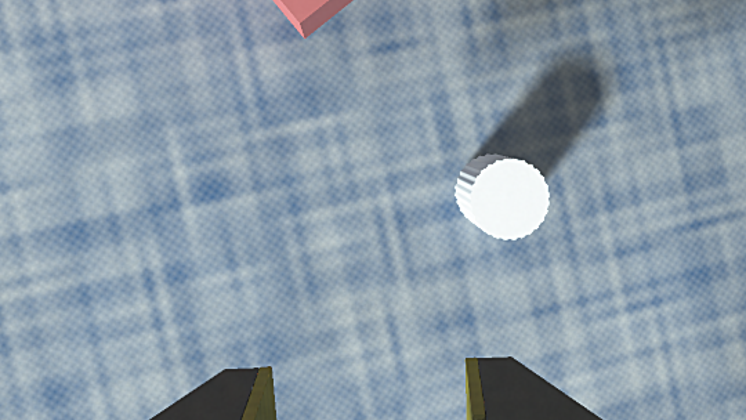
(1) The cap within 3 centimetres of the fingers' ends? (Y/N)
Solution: N
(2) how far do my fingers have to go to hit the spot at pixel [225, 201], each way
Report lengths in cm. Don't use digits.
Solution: left four centimetres, up one centimetre, forward six centimetres
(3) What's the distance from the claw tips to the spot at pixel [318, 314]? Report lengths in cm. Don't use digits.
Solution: six centimetres
